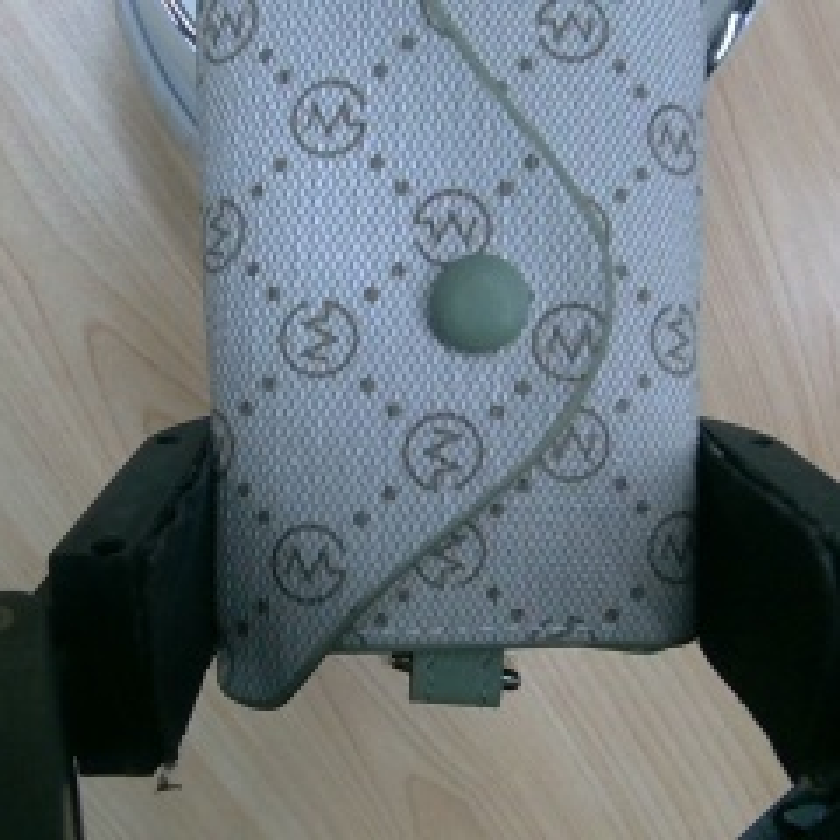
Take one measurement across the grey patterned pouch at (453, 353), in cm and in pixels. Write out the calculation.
True size ≈ 5.3 cm
Edges: (211, 353), (694, 353)
Size in pixels = 694 - 211 = 483 px
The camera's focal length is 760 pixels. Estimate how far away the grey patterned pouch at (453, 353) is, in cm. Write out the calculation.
Distance from the camera = focal length · true size / size in pixels = 760 · 5.3 / 483 = 8.3 cm
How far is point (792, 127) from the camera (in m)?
0.273
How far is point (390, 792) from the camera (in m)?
0.252
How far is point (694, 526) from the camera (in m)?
0.086
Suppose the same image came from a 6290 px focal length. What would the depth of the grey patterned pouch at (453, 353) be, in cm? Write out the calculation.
Distance from the camera = focal length · true size / size in pixels = 6290 · 5.3 / 483 = 69.0 cm
